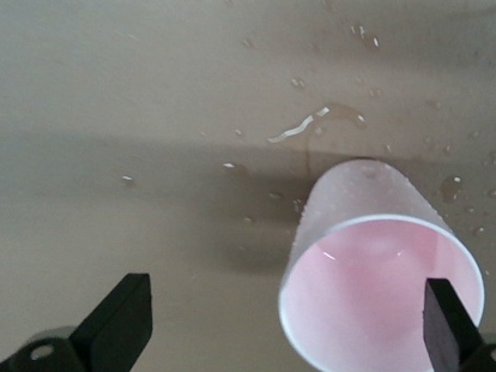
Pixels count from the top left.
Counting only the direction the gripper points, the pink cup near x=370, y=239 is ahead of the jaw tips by 9cm.
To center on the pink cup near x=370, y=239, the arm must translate right.
